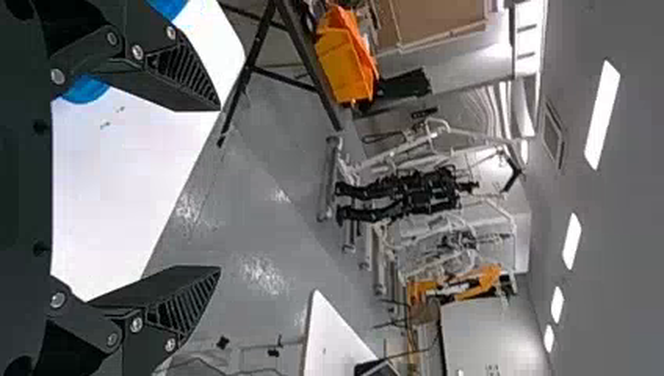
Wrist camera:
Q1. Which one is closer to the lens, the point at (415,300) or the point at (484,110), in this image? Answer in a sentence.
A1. The point at (484,110) is nearer the lens.

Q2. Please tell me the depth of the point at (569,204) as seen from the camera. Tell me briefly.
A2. Depth: 4.92 m.

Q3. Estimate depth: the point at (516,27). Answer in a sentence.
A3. The depth is 3.76 m.

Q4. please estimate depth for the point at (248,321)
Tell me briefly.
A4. Approximately 1.87 m.

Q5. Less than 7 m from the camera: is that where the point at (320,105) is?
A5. Yes

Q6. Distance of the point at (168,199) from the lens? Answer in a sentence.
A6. It's roughly 0.50 m from the lens.

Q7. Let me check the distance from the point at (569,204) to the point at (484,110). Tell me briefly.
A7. Roughly 1.91 m in a straight line.

